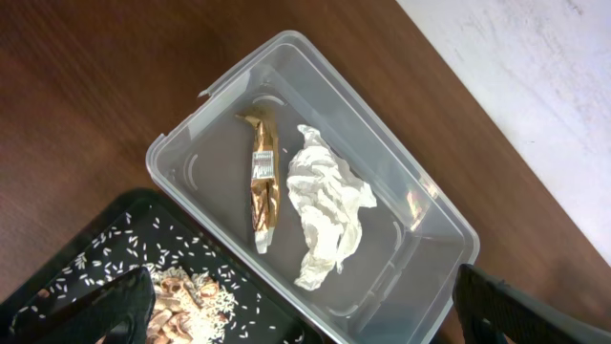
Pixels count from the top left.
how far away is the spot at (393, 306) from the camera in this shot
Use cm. 38.2 centimeters.
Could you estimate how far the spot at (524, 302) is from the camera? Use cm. 6.8 centimeters.
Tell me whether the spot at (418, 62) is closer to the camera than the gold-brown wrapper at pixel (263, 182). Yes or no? No.
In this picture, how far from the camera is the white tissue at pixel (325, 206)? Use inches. 13.9 inches.
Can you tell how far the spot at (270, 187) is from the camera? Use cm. 34.2 centimeters.
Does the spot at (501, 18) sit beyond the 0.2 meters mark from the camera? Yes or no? Yes.
